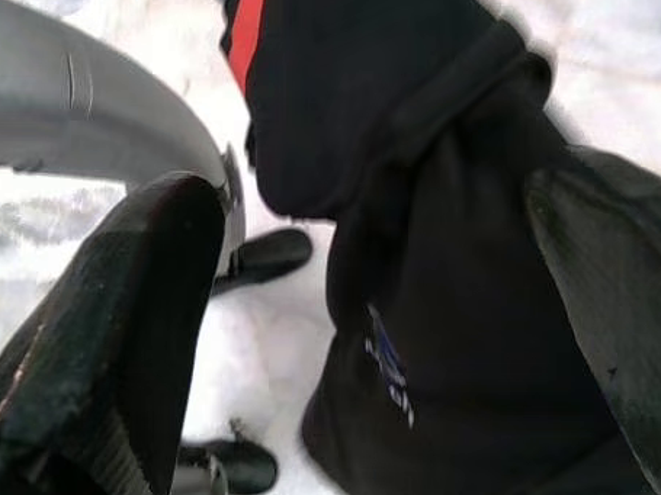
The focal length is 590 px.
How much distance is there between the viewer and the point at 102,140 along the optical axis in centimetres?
37.2

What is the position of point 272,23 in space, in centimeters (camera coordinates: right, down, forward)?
(-1.5, -5.6, 14.5)

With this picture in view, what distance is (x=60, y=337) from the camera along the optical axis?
5.9cm

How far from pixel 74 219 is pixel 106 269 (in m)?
0.928

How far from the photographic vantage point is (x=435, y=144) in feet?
0.400

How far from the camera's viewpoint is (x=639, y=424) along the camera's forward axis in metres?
0.076

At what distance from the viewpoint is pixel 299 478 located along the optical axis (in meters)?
0.763

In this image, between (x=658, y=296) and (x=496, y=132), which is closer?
(x=658, y=296)

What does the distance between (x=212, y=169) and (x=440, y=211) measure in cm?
39.4

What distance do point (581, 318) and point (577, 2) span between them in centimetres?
100.6

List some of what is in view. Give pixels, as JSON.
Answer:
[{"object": "garment", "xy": [432, 309]}]

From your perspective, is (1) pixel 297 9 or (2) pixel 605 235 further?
(1) pixel 297 9

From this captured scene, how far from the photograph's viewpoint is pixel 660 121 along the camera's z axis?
0.875 metres

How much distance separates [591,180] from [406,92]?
0.048m

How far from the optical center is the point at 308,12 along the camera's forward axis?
132 mm

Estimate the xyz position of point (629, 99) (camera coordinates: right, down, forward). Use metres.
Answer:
(0.452, -0.225, 0.887)

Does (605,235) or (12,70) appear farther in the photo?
(12,70)

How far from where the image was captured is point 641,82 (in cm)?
89.2
